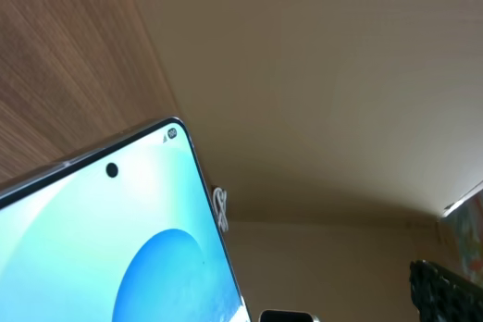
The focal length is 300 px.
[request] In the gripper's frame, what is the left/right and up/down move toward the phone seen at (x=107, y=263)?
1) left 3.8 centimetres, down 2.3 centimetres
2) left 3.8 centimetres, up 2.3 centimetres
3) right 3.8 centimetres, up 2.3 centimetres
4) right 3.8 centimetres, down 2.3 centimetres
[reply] 2
